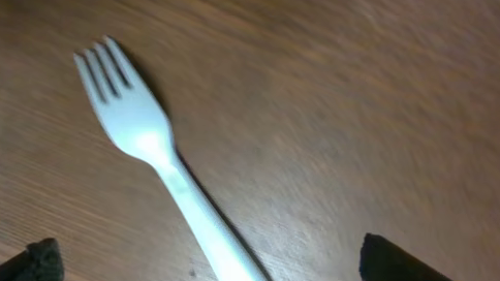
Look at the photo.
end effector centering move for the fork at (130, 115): 1.2 inches left, 0.8 inches up
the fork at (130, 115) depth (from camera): 5.6 inches
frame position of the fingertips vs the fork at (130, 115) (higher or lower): lower
